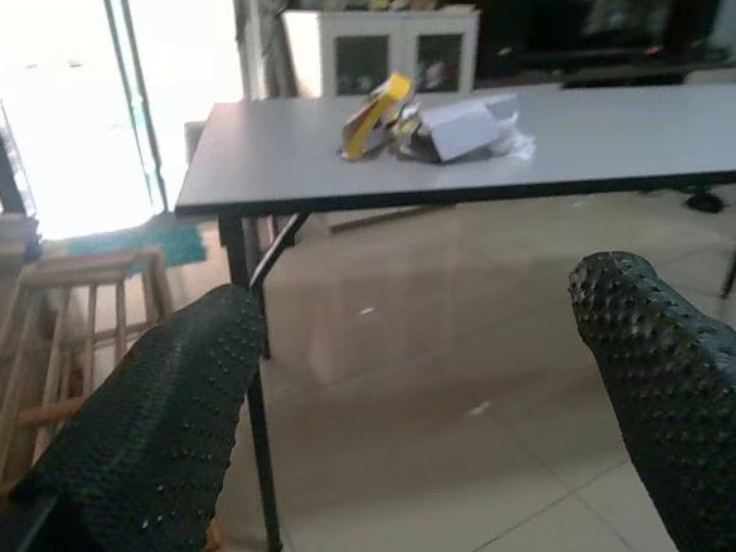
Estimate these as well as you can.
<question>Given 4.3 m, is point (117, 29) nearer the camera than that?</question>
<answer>Yes.</answer>
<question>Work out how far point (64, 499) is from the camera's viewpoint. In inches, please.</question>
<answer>2.7 in.</answer>
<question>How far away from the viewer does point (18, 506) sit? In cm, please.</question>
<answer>6.6 cm.</answer>
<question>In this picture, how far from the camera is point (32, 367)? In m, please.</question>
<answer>0.749 m.</answer>
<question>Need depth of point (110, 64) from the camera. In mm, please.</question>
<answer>1833 mm.</answer>
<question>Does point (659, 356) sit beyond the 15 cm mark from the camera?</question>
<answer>No.</answer>
